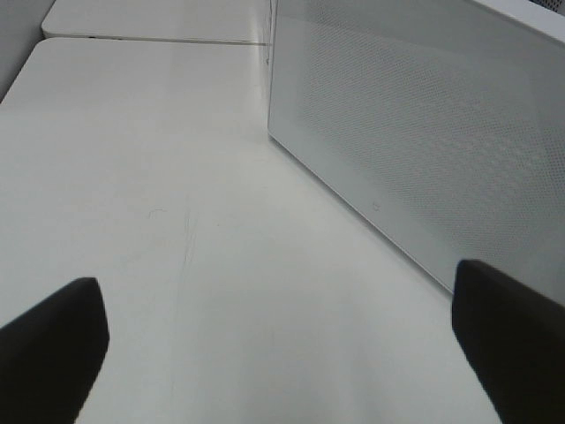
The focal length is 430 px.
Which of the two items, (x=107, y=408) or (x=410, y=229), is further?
(x=410, y=229)

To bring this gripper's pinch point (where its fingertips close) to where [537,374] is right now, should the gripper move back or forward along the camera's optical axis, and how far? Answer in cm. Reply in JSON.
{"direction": "back", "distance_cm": 3.3}

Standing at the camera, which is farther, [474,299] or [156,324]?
[156,324]

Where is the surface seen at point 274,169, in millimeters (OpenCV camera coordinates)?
(-8, -28, 514)

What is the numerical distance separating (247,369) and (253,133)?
0.968ft

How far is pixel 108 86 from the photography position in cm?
59.9

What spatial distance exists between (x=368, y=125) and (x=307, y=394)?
23.1cm

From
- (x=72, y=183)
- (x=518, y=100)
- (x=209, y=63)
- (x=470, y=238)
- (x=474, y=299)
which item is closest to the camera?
(x=474, y=299)

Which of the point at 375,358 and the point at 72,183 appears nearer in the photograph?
the point at 375,358

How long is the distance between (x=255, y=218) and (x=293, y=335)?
13.3cm

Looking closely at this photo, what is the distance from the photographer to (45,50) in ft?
2.120

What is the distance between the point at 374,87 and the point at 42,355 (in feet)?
1.067

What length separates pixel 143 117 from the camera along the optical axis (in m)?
0.561

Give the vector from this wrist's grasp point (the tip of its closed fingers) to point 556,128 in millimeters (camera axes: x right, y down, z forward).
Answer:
(166, -70, 143)

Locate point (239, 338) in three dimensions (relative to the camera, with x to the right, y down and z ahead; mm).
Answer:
(-35, 124, 373)

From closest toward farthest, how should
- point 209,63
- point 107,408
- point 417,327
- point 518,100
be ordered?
point 518,100, point 107,408, point 417,327, point 209,63

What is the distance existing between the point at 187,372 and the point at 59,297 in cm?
27.7

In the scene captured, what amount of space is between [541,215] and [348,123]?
0.589ft

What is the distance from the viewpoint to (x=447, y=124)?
0.326 meters

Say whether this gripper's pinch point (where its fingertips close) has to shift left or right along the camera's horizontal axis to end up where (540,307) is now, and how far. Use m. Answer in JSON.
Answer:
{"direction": "right", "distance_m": 0.054}

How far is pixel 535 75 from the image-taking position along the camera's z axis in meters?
0.260

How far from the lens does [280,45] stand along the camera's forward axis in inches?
17.36

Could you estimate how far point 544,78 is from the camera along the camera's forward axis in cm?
25.7

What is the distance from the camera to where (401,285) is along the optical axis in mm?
420

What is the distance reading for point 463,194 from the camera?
0.344 m

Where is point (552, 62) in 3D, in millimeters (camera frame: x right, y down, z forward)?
(154, -74, 250)

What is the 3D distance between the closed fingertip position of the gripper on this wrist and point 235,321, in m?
0.277
